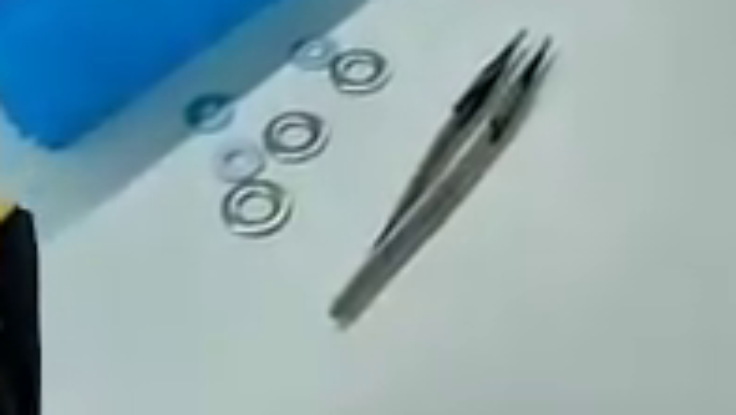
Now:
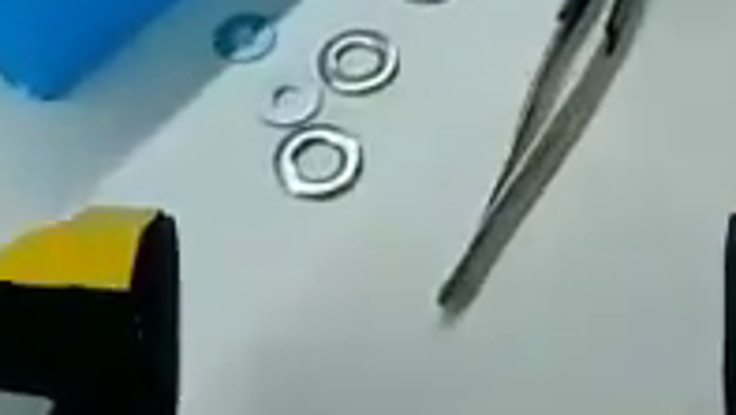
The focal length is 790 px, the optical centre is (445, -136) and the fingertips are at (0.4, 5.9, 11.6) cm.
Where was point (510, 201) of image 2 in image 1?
[396, 246]
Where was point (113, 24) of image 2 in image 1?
[111, 93]
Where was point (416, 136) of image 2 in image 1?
[333, 194]
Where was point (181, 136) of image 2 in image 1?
[150, 185]
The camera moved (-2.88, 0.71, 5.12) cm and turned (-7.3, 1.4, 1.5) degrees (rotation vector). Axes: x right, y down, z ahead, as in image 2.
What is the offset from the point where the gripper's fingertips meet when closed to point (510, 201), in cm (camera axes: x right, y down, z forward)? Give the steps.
Same point in image 1: (396, 246)
Lens distortion: large, but it has little effect on this depth
Corrected for the turn = (396, 246) rotated by (7.3, -1.4, -1.5) degrees = (388, 130)
Parallax in x = 388 − 510 = -122 px
Pixels from centre = 388 − 445 = -57 px
Depth = (focal length × move right − pixels from centre × move ahead) ÷ parallax = (790 × (-2.88) − (-57) × 5.12) ÷ (-122) = (-2275.2 − (-291.84)) ÷ (-122) = -1983.36 ÷ (-122) = 16.3 cm
Right of the camera ≈ 1.5 cm
Down from the camera ≈ 7.5 cm
Offset = (right, down, depth) − fingertips = (1.5, 7.5, 16.3) − (0.4, 5.9, 11.6) = (1.1, 1.6, 4.7) cm
Between the fingers? no
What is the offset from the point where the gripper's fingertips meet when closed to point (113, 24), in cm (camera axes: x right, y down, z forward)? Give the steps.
Same point in image 1: (111, 93)
Lens distortion: too large to triangulate
Estimated depth ≈ 18.7 cm
Right of the camera ≈ -8.5 cm
Down from the camera ≈ 4.1 cm
Offset = (right, down, depth) − fingertips = (-8.5, 4.1, 18.7) − (0.4, 5.9, 11.6) = (-8.9, -1.8, 7.1) cm
Between the fingers? no
